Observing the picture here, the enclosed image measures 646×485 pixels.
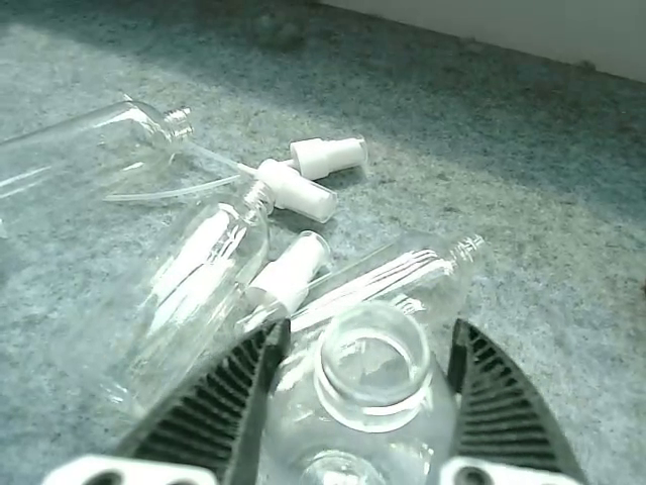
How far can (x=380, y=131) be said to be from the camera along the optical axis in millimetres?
300

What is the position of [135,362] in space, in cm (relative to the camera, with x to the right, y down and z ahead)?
(-8.2, 4.9, 18.7)

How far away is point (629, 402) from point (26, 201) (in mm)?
303

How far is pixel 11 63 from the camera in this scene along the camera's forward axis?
1.103 feet

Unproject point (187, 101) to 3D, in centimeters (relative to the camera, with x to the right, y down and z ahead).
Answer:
(-10.1, -9.7, 31.3)

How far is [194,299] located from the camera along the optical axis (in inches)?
6.99

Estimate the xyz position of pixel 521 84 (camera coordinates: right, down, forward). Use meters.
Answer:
(0.140, -0.120, 0.345)

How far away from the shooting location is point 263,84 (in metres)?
0.33

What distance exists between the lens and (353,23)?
1.312ft

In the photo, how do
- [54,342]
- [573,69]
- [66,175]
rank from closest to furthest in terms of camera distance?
[54,342], [66,175], [573,69]

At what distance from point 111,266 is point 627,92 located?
372mm

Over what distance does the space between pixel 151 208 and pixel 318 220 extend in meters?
0.09

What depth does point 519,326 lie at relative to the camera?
0.681 feet

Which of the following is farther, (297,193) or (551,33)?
(551,33)

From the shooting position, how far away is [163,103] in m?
0.31

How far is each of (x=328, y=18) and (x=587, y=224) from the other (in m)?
0.28

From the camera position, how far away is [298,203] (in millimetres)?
233

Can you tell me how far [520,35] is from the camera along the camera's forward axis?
1.236 ft

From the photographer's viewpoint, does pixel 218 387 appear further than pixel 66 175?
No

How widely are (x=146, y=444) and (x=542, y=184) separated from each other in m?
0.26

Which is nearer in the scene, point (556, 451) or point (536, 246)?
point (556, 451)

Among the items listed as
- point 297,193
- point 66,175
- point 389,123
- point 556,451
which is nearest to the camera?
point 556,451

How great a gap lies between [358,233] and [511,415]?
0.519 ft
